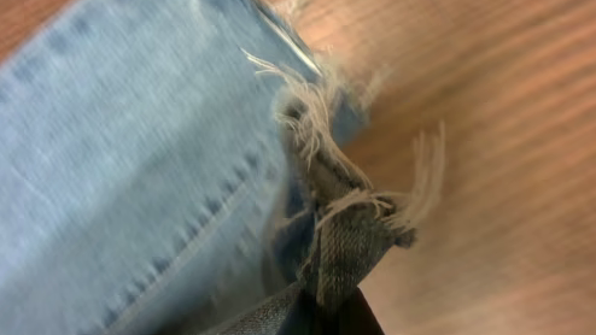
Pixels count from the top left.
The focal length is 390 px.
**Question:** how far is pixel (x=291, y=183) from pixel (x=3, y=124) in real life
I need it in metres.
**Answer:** 0.152

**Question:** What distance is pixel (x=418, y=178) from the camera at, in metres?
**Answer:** 0.187

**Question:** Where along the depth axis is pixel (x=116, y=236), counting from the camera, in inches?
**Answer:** 8.7

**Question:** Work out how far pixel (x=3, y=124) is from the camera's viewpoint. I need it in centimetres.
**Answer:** 21.3

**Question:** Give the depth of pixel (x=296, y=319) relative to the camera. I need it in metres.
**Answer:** 0.073

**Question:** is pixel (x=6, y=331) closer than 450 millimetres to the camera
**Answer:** yes

